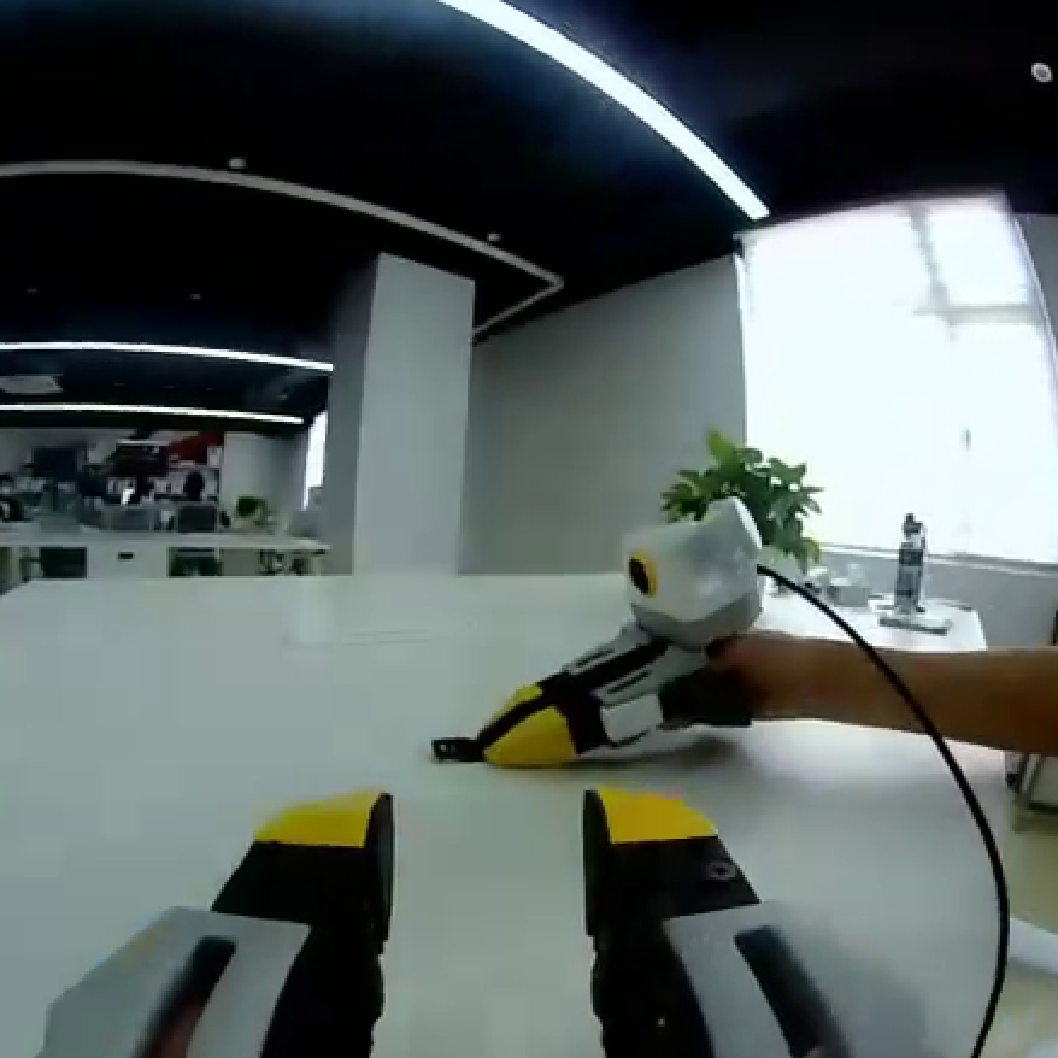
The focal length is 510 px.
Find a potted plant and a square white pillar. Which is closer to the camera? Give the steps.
Potted plant: pixel (772, 488), depth ≈ 92.9 cm
Square white pillar: pixel (403, 324), depth ≈ 293.1 cm
Depths: 92.9 < 293.1
Answer: potted plant
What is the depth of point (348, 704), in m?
0.348
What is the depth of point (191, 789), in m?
0.199
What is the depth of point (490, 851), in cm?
18.8
